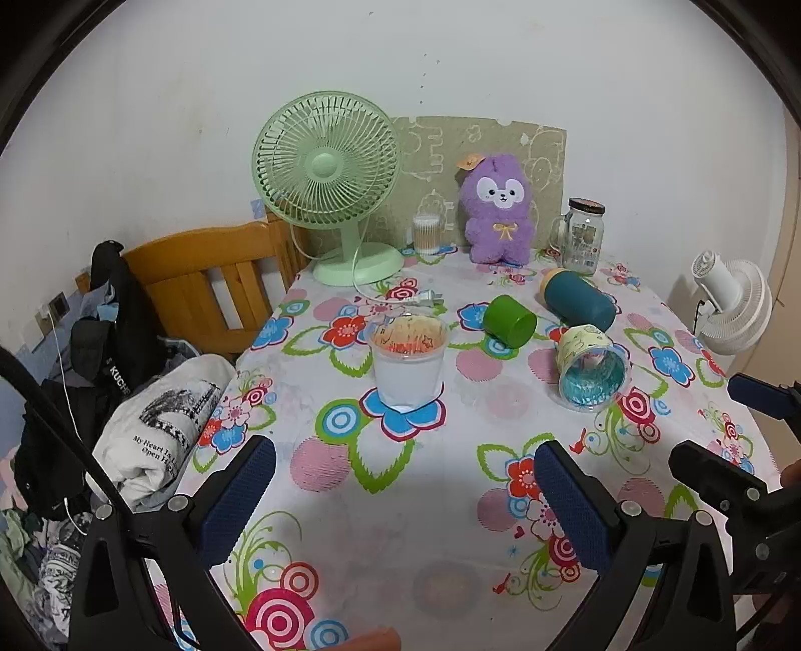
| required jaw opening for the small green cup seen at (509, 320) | 67 millimeters |
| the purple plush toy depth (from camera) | 501 millimeters |
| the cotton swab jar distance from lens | 583 millimeters |
